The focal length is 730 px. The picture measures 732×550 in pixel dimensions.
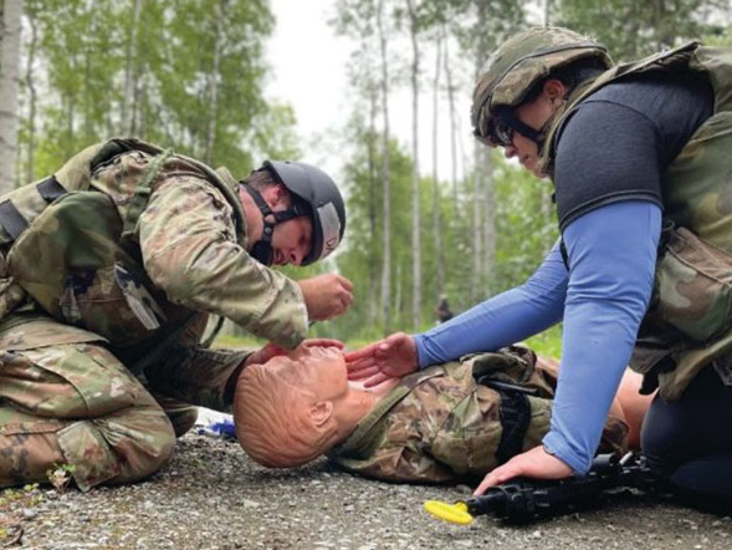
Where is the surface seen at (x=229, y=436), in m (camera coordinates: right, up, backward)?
(-0.73, -0.86, -3.85)

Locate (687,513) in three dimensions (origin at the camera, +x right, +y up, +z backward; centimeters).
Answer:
(113, -84, -263)

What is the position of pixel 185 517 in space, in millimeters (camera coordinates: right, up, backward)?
(-589, -790, -2354)

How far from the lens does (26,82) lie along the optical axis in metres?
24.4

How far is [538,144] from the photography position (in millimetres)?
2660

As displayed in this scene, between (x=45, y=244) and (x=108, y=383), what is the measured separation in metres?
0.60

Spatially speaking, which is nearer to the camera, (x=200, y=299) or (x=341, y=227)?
(x=200, y=299)

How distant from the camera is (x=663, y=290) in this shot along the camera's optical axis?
2.25 metres

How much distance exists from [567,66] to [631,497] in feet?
5.31

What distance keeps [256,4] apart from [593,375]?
77.0 ft

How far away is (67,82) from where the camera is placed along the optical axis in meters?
24.3

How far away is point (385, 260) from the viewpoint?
90.3ft

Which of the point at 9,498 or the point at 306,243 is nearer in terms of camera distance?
the point at 9,498

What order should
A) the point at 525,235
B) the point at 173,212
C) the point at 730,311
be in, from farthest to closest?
the point at 525,235 > the point at 173,212 > the point at 730,311

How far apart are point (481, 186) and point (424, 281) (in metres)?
20.8

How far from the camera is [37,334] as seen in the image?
277 cm

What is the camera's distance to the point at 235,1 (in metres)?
22.8

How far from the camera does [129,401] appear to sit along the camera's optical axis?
277 centimetres

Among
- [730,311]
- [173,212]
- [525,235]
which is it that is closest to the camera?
[730,311]

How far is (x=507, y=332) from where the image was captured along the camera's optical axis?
3275 millimetres

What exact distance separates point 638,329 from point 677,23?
1555 cm

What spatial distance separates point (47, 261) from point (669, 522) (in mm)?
2457

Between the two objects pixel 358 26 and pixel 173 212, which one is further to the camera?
pixel 358 26
